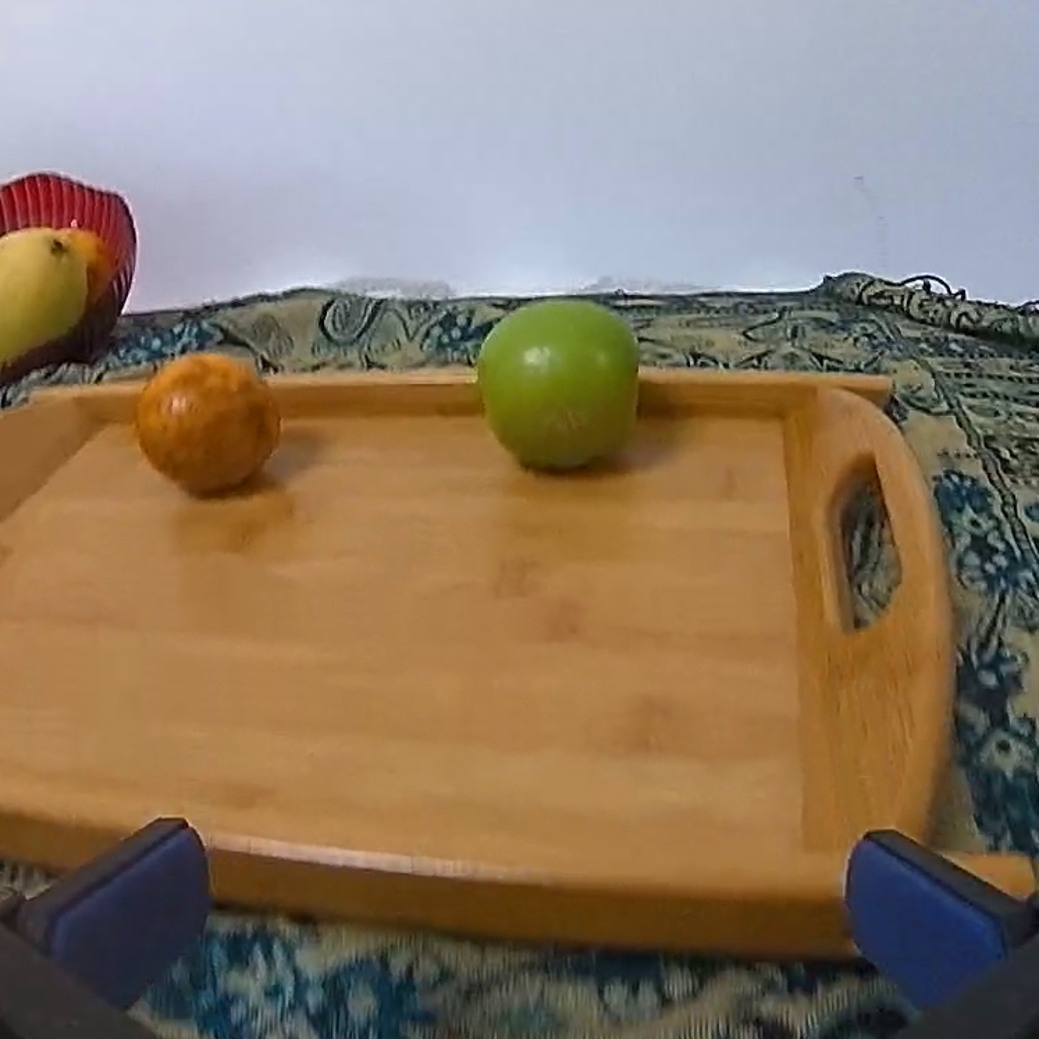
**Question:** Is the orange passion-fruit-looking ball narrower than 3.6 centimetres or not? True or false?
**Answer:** False

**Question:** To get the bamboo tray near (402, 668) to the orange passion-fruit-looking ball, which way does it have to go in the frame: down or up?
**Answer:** Up

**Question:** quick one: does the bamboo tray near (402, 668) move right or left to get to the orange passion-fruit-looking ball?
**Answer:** Left

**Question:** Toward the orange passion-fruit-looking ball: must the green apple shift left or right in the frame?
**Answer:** Left

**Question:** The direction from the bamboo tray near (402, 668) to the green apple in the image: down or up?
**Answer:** Up

